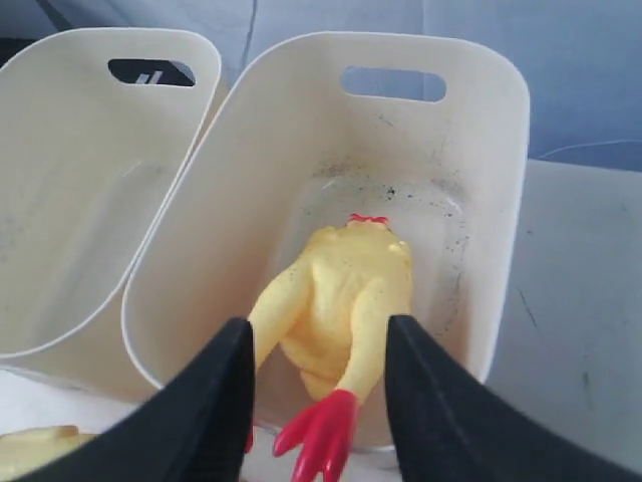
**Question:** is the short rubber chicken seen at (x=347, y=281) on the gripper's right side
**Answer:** yep

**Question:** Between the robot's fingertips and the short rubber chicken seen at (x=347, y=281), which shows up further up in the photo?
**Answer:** the short rubber chicken seen at (x=347, y=281)

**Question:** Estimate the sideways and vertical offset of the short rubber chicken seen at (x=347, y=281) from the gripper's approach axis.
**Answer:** right: 1.8 cm, down: 6.0 cm

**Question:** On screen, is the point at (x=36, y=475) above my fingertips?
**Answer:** nope

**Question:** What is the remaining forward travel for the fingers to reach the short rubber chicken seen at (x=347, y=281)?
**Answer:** approx. 15.2 cm

